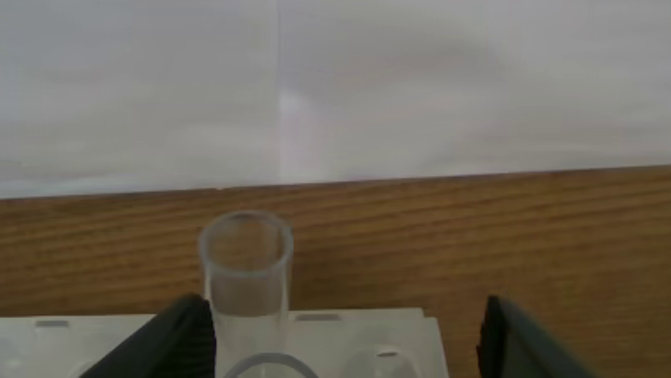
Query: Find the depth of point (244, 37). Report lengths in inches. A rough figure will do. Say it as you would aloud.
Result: ten inches
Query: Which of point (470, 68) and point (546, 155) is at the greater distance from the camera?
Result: point (546, 155)
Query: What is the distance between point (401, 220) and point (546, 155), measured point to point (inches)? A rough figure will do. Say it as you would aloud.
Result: four inches
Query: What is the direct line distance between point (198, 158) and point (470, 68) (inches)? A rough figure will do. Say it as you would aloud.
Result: six inches
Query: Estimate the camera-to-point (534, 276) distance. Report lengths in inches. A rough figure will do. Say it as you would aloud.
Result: eleven inches
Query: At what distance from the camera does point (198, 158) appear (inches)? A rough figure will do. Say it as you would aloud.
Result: eleven inches
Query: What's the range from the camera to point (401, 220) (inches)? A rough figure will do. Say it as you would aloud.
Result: eleven inches
